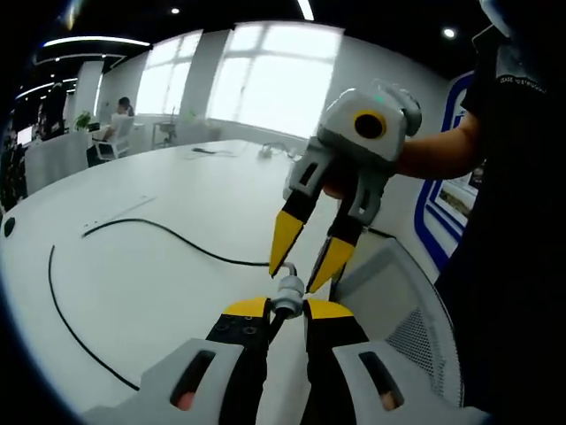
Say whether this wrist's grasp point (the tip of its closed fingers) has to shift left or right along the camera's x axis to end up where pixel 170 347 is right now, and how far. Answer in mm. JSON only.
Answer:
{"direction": "left", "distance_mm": 168}

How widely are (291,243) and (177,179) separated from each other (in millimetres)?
720

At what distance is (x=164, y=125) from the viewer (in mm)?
2400

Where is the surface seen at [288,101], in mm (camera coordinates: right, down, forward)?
(28, -1536, 2205)

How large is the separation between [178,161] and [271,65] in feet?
7.33

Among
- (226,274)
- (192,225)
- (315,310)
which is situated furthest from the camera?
(192,225)

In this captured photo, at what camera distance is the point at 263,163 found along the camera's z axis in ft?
4.01

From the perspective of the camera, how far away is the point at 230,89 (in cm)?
235.6

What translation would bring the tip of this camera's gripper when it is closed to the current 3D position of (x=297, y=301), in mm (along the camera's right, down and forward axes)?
(3, -6, -10)

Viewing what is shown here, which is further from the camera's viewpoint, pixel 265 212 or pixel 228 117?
pixel 228 117

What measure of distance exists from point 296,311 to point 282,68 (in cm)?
285.7

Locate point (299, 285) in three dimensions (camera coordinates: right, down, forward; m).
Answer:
(0.009, 0.047, 0.119)

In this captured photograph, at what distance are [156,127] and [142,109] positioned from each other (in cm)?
140.4

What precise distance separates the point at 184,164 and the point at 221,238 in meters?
0.66

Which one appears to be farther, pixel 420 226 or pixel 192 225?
pixel 420 226

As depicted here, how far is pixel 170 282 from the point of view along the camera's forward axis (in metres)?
0.28

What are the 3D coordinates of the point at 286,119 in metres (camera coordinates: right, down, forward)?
(0.004, -1.287, 2.311)

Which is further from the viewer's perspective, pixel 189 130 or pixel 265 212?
pixel 189 130

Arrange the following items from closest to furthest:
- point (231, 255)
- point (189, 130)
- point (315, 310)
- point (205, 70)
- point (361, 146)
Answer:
point (315, 310), point (361, 146), point (231, 255), point (189, 130), point (205, 70)

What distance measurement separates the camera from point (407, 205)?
2.10 meters

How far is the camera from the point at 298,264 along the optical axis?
1.385ft

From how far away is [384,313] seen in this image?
24.4 cm

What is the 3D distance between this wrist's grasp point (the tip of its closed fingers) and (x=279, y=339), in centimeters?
18.8

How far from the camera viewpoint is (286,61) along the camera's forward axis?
197.8 centimetres

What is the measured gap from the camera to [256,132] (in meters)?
2.45

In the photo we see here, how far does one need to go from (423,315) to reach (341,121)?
259 millimetres

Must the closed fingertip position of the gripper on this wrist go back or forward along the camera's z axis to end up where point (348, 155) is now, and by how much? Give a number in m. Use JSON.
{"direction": "forward", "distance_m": 0.048}
